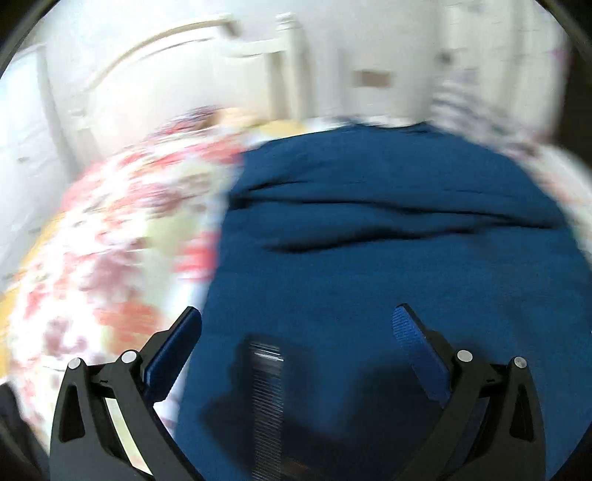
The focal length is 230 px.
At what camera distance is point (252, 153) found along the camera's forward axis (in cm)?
28.2

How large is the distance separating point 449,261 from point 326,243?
0.355 ft

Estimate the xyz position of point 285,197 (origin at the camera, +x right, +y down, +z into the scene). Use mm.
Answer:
(-12, -42, 205)

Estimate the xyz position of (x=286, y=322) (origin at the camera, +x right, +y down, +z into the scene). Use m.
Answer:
(-0.009, 0.053, 0.150)

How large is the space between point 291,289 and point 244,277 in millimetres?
40

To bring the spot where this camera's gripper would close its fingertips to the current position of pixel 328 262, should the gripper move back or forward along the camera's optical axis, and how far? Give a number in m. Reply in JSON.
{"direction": "forward", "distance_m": 0.049}

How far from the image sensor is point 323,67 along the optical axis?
0.819 meters

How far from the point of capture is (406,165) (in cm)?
22.0

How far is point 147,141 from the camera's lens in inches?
13.71

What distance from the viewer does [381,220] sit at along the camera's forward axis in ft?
0.606

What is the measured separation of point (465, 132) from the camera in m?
0.655

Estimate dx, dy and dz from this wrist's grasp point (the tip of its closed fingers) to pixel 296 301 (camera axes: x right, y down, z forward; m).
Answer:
(-0.002, 0.007, 0.029)

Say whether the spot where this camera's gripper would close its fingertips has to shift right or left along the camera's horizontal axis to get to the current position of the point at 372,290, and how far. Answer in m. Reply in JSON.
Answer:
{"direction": "right", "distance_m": 0.053}

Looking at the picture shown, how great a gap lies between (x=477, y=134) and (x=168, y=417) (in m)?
1.079

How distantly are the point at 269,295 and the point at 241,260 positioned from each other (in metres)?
0.043

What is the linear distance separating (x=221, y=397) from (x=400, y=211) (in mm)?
204

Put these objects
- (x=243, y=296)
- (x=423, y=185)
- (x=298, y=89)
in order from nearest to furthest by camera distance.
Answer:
(x=243, y=296), (x=423, y=185), (x=298, y=89)

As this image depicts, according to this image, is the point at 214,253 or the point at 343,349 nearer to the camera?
the point at 343,349

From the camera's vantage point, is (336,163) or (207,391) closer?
(207,391)

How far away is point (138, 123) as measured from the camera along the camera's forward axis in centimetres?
94.3

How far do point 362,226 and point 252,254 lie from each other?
0.311 ft

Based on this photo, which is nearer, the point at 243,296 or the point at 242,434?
the point at 242,434

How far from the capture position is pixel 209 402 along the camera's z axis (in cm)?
11.2

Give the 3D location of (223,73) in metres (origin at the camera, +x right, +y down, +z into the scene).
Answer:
(-0.352, -0.795, 0.803)

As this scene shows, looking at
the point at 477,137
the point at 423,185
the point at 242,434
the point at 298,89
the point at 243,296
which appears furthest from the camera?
the point at 298,89

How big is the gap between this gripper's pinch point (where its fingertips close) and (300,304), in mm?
29

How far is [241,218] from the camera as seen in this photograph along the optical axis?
21.8 cm
